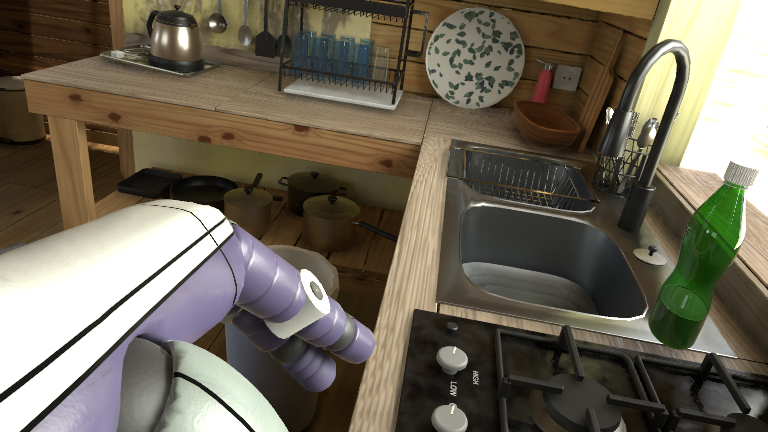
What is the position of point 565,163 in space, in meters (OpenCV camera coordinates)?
(0.500, -0.145, 1.487)

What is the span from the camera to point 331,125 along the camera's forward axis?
5.042 feet

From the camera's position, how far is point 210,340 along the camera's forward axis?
78.15 inches

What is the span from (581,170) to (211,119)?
1049 millimetres

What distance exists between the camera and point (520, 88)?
6.413 ft

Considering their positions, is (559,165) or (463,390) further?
(559,165)

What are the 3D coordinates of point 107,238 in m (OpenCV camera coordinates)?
(-0.046, 0.004, 0.090)

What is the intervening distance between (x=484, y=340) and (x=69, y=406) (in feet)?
2.32

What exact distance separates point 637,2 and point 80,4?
3122mm

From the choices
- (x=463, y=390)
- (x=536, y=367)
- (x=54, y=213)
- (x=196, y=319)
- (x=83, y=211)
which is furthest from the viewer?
(x=54, y=213)

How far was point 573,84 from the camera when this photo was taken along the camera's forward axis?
1912mm

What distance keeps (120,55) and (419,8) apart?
3.409 ft

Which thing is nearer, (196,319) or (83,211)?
(196,319)

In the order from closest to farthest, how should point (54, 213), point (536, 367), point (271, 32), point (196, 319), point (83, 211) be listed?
point (196, 319) < point (536, 367) < point (83, 211) < point (271, 32) < point (54, 213)

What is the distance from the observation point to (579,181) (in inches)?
55.22

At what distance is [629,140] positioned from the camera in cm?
135.5

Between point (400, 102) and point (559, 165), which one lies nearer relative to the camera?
point (559, 165)

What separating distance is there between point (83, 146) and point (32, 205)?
1307 millimetres

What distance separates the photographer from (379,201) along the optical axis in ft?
7.25

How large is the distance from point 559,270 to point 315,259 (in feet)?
2.44

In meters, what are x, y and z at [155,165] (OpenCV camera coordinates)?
(-0.966, -0.213, 2.282)

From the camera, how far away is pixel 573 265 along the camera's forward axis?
45.98 inches

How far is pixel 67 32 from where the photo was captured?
10.677ft
